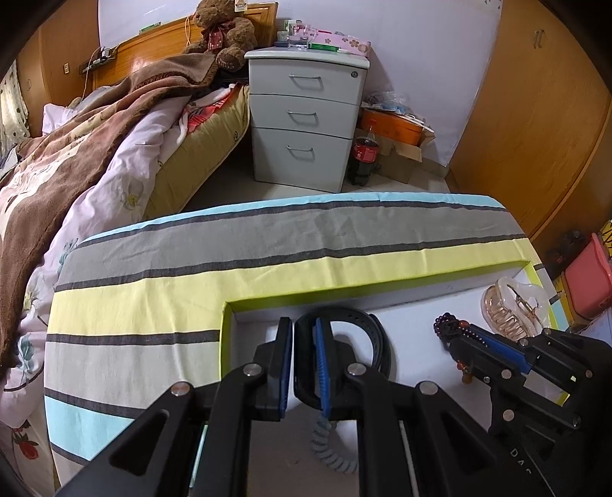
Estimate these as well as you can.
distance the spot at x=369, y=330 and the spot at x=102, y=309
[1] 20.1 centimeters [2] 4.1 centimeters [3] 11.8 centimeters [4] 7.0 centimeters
[1]
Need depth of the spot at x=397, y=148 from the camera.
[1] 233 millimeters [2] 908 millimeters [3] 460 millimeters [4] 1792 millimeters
[2]
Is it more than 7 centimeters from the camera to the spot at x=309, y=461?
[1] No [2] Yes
[2]
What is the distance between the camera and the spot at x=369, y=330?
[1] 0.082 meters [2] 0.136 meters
[2]
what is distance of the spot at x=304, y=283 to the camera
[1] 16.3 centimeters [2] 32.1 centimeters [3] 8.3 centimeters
[1]
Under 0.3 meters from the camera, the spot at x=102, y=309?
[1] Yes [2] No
[1]
